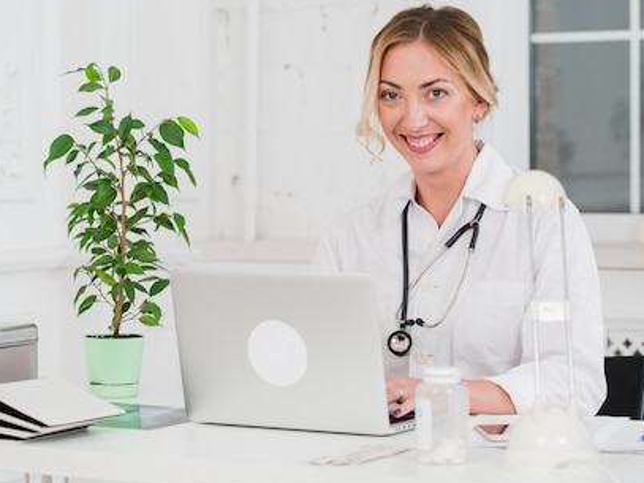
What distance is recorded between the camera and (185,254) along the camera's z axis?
389cm

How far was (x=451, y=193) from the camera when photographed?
2708 mm

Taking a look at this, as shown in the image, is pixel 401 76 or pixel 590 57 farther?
pixel 590 57

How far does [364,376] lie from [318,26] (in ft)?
6.37

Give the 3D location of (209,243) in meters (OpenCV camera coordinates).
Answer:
(-0.29, 0.00, 3.95)

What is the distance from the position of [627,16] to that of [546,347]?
5.11 feet

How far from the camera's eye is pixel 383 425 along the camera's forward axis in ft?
7.13

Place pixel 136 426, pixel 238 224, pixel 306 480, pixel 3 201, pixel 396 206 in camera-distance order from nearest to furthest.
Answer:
1. pixel 306 480
2. pixel 136 426
3. pixel 396 206
4. pixel 3 201
5. pixel 238 224

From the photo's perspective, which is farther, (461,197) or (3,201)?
(3,201)

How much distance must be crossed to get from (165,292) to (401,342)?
1.36 m

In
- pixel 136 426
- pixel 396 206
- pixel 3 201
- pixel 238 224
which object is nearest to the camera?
pixel 136 426

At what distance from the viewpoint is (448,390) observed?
1985 millimetres

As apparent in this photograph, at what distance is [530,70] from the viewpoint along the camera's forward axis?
12.7 feet

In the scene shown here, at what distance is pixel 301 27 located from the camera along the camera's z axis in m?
3.96

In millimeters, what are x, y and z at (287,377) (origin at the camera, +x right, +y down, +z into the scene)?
(-50, 195, 2201)

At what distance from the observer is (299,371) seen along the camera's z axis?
2182 millimetres

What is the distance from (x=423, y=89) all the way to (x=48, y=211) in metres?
1.26

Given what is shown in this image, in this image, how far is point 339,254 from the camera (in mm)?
2796

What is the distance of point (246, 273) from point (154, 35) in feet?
5.79

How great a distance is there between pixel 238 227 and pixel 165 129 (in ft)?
3.66

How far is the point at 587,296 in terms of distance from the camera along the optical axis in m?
2.45

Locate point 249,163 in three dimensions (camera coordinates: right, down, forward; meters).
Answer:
(-0.19, -0.20, 4.00)
